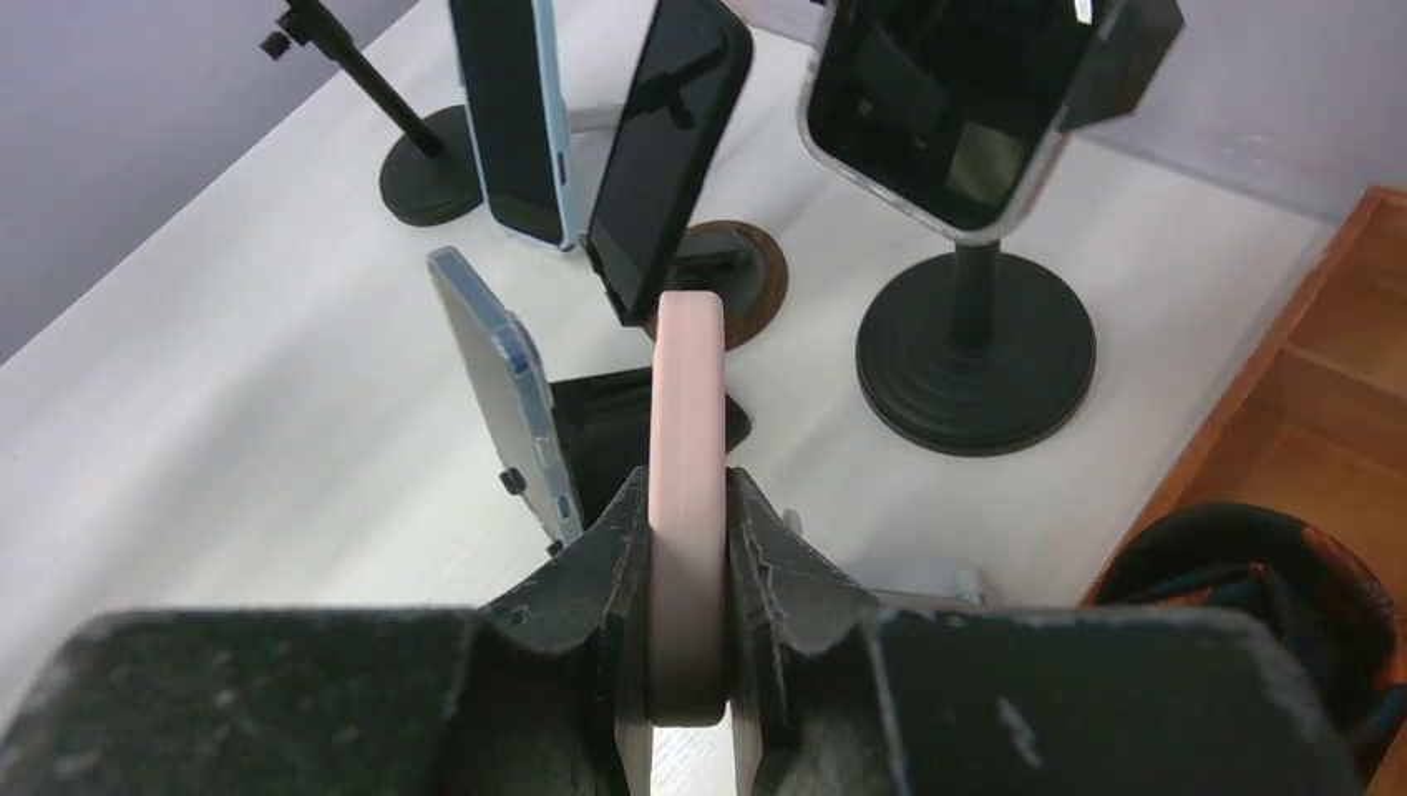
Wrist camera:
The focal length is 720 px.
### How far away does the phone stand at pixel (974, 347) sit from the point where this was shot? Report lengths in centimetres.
around 34.6 cm

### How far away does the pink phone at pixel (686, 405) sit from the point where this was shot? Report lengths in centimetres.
around 11.8 cm

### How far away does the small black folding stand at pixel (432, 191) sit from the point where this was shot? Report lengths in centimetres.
around 52.4 cm

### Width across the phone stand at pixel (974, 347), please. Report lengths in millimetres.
around 109 mm

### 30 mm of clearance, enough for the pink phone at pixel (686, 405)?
yes

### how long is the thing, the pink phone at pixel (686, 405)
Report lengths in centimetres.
around 7.1 cm

